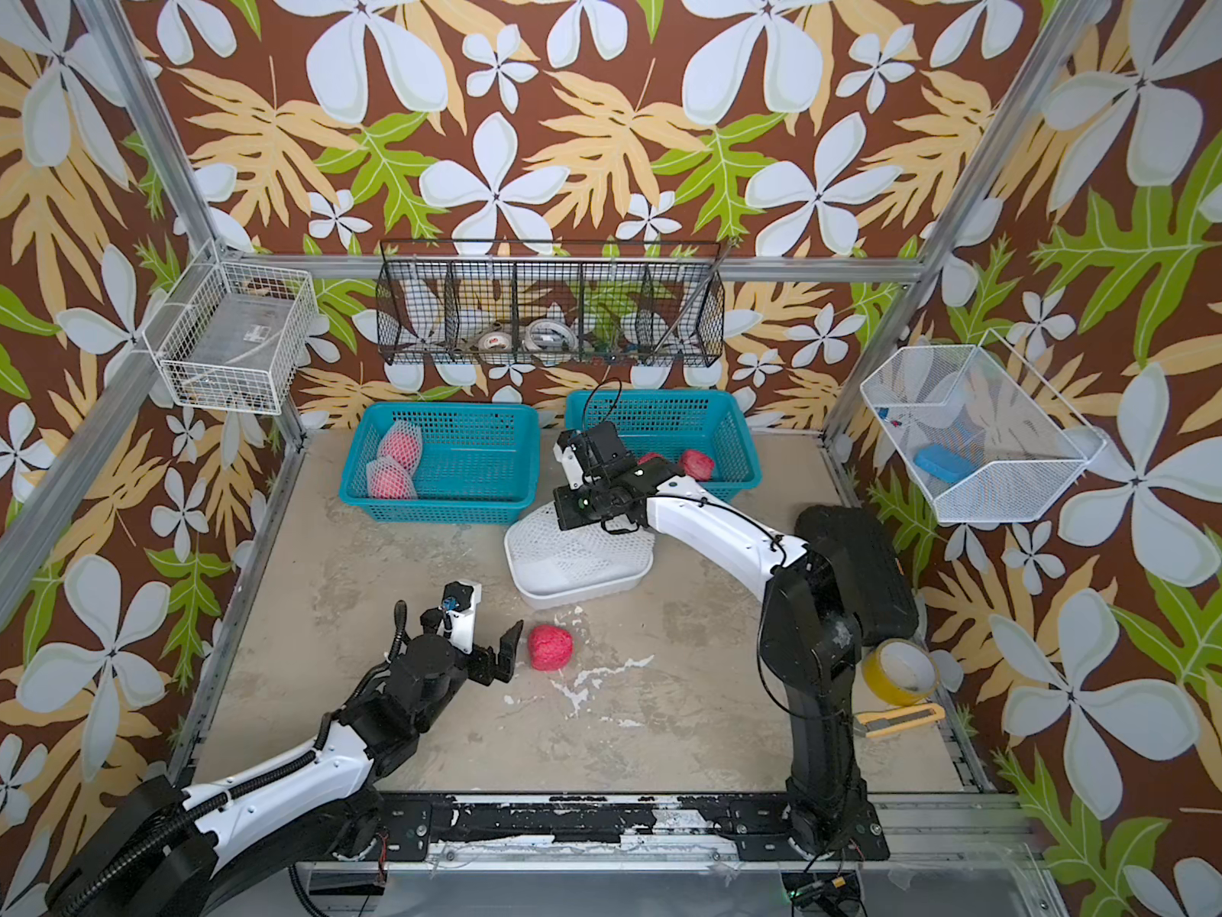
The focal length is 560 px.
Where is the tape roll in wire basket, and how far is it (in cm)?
(490, 341), 98.0 cm
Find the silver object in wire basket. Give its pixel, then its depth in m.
(551, 336), 0.987 m
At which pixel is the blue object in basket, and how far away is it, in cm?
(942, 463), 80.2 cm
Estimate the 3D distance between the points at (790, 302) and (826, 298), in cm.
6.7
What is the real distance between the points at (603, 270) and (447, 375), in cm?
39.0
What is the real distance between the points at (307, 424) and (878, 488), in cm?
121.4
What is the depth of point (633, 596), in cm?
97.8
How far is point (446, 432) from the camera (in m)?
1.174
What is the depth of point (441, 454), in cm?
119.0
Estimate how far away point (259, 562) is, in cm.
108.1
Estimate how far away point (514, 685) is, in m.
0.889
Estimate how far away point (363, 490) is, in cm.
105.6
